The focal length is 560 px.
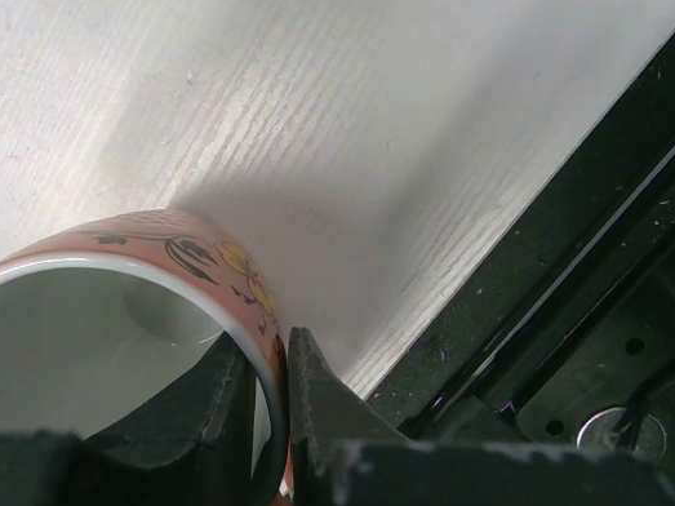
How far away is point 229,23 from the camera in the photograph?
0.190 m

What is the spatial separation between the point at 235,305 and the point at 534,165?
124 mm

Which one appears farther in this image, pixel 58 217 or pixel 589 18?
pixel 58 217

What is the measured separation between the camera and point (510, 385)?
0.208 metres

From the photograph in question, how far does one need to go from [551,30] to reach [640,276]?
85 mm

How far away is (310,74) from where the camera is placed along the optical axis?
192 mm

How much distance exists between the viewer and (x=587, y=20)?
0.594ft

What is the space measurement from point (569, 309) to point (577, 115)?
0.065 metres

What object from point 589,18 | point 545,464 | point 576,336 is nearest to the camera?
point 545,464

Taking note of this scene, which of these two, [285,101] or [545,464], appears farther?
[285,101]

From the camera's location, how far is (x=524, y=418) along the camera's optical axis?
0.684 ft

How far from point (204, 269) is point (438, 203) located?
0.104m

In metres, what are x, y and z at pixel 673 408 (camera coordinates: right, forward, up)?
(0.117, 0.202, -0.055)

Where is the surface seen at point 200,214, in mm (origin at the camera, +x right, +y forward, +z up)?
(-52, 207, 14)

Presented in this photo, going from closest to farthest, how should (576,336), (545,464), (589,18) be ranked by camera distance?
(545,464) < (589,18) < (576,336)

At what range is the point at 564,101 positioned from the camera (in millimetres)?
187

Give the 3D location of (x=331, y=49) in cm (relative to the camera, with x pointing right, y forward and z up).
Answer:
(-0.3, 18.9, 6.8)

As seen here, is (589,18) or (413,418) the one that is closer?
(589,18)

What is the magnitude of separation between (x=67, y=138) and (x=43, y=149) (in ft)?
0.038

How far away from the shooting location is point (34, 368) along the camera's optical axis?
0.473ft

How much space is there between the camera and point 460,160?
195 mm

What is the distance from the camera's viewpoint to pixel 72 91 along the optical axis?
0.656ft
